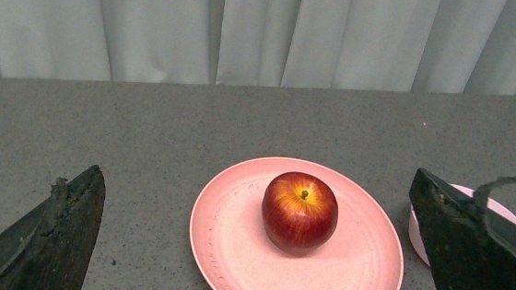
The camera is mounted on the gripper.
How far ahead of the fingertips, in the direction they point, is the apple? Answer in a sentence.
Projected onto the approach axis, the distance from the fingertips to the apple comes to 0.189 m.
What advance is still needed to bring the fingertips level with the plate @ (343, 285)? Answer in a sentence.
Only counting the approach direction, the plate @ (343, 285) is forward of the fingertip plane by 0.152 m.
Does the apple lie on the left-hand or right-hand side of the gripper? Answer in a sentence.
To line up with the apple, the gripper must shift right.
